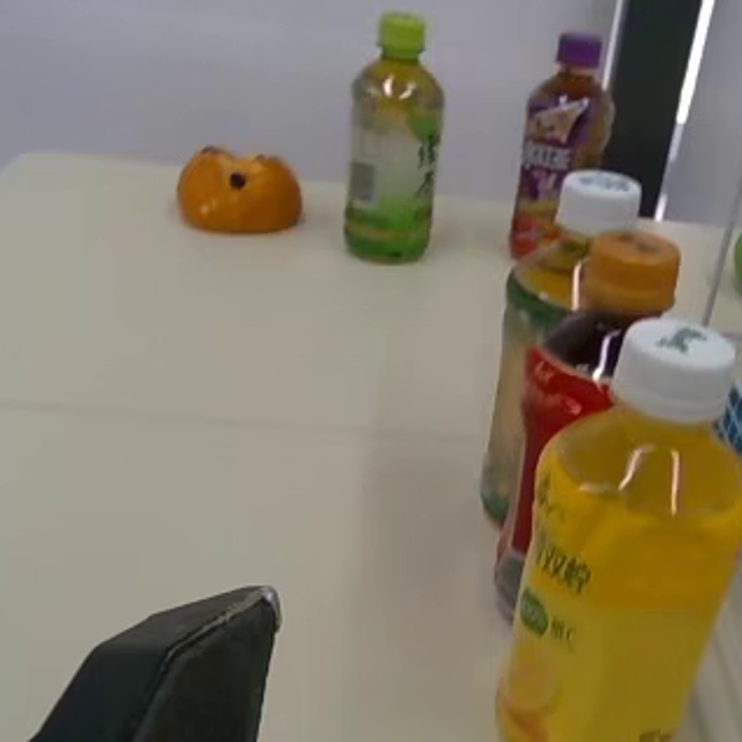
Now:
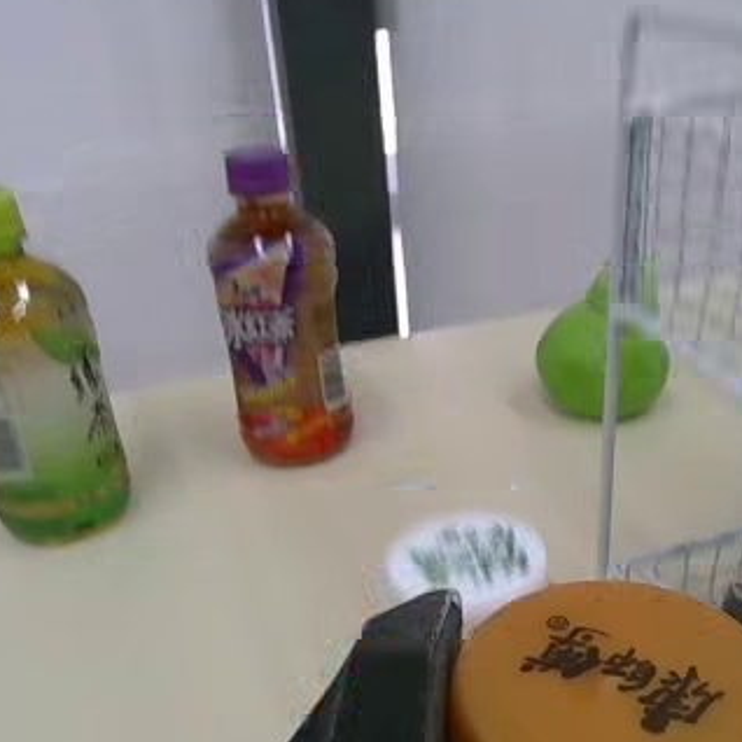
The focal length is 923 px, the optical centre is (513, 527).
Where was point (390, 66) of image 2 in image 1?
[711, 15]
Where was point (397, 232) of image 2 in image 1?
[674, 151]
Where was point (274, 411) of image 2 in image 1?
[535, 221]
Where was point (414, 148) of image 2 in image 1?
[709, 86]
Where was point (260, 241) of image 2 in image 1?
[565, 98]
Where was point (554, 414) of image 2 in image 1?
[735, 291]
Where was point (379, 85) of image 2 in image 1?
[697, 30]
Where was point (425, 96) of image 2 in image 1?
[731, 46]
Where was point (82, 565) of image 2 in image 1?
[385, 276]
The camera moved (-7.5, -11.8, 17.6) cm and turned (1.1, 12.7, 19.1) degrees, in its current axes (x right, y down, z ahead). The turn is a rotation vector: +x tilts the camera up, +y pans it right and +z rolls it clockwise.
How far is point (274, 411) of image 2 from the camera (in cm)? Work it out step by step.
In image 1: (535, 221)
Lens distortion: small
Without the rotation = (535, 221) rotated by (-1.1, -12.7, -19.1) degrees = (230, 275)
Parallax in y = 275 - 411 = -136 px
Pixels from centre = 275 - 527 = -252 px
Depth = (focal length × move down - pixels from centre × move ahead) / parallax = (923 × (-11.8) - (-252) × 17.6) / (-136) = (-10891.4 - (-4435.2)) / (-136) = -6456.2 / (-136) = 47.5 cm
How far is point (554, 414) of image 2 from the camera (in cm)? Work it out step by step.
In image 1: (735, 291)
Lens distortion: small
Without the rotation = (735, 291) rotated by (-1.1, -12.7, -19.1) degrees = (446, 289)
Parallax in y = 289 - 414 = -125 px
Pixels from centre = 289 - 527 = -238 px
Depth = (focal length × move down - pixels from centre × move ahead) / parallax = (923 × (-11.8) - (-238) × 17.6) / (-125) = (-10891.4 - (-4188.8)) / (-125) = -6702.6 / (-125) = 53.6 cm
